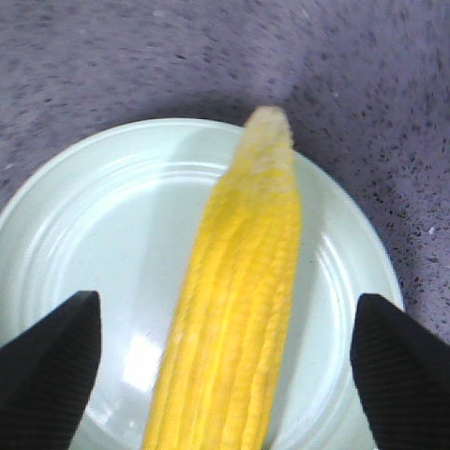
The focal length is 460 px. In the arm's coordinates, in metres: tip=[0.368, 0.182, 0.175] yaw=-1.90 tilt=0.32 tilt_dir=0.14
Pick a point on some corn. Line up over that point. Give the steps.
Corn: pixel (221, 361)
Where the gripper would land: (247, 282)
Error right in the picture ~ -0.009 m
Error up in the picture ~ -0.029 m
Picture right, in the arm's axes = (cos(yaw), sin(yaw)) = (cos(-1.90), sin(-1.90)) = (-0.323, -0.946)
Picture up, in the arm's axes = (-sin(yaw), cos(yaw)) = (0.946, -0.323)
Move = error right * picture right + error up * picture up = -0.009 * (-0.323, -0.946) + (-0.029) * (0.946, -0.323) = (-0.025, 0.018) m
Goal = tip + move = (0.368, 0.182) + (-0.025, 0.018) = (0.343, 0.200) m
Length of the move = sqrt((-0.025)**2 + 0.018**2) = 0.031 m
Lined up before moving (within 0.02 m)? 0.031 >= 0.02, so no
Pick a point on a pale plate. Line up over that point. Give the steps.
Pale plate: pixel (104, 220)
Where the gripper would land: (247, 282)
Error right in the picture ~ -0.077 m
Error up in the picture ~ 0.013 m
Picture right, in the arm's axes = (cos(yaw), sin(yaw)) = (cos(-1.90), sin(-1.90)) = (-0.323, -0.946)
Picture up, in the arm's axes = (-sin(yaw), cos(yaw)) = (0.946, -0.323)
Move = error right * picture right + error up * picture up = -0.077 * (-0.323, -0.946) + 0.013 * (0.946, -0.323) = (0.037, 0.069) m
Goal = tip + move = (0.368, 0.182) + (0.037, 0.069) = (0.405, 0.251) m
Length of the move = sqrt(0.037**2 + 0.069**2) = 0.078 m
Lined up before moving (within 0.02 m)? 0.078 >= 0.02, so no
